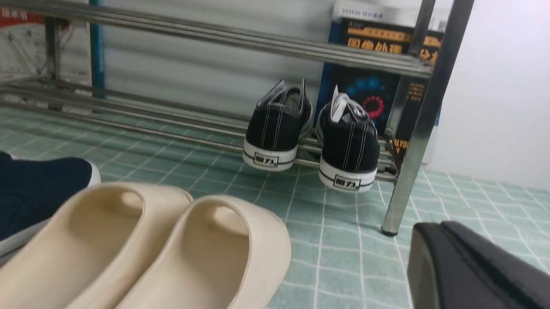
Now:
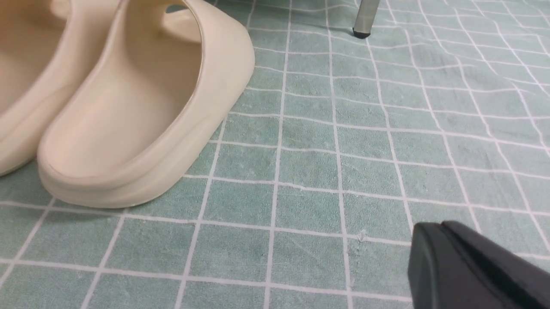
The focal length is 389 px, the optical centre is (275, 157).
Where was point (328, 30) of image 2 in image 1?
[358, 226]
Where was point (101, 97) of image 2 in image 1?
[154, 291]
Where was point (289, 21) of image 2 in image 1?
[323, 216]
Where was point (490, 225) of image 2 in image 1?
out of view
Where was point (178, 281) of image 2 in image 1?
out of view
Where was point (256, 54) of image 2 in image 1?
[292, 248]
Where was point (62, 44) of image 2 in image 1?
[131, 240]
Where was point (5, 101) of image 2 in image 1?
[69, 286]
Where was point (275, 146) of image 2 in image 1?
out of view
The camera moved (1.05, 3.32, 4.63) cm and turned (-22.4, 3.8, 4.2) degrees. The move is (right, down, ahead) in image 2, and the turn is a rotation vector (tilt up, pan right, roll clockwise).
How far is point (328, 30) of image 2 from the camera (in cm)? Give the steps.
In image 1: (358, 226)
Lens distortion: small
With the camera's turn undone = (358, 226) rotated by (22.4, -3.8, -4.2) degrees = (331, 67)
Disparity in y = 67 − 30 = 37 px
Pixels from centre = 67 − 157 = -90 px
Depth = (focal length × move down − pixels from centre × move ahead) / disparity = (389 × 3.32 − (-90) × 4.63) / 37 = (1291.48 − (-416.7)) / 37 = 1708.18 / 37 = 46.2 cm
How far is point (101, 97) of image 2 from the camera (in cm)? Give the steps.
In image 1: (154, 291)
Lens distortion: small
With the camera's turn undone = (154, 291) rotated by (22.4, -3.8, -4.2) degrees = (137, 144)
Disparity in y = 144 − 97 = 47 px
Pixels from centre = 144 − 157 = -13 px
Depth = (focal length × move down − pixels from centre × move ahead) / disparity = (389 × 3.32 − (-13) × 4.63) / 47 = (1291.48 − (-60.19)) / 47 = 1351.67 / 47 = 28.8 cm
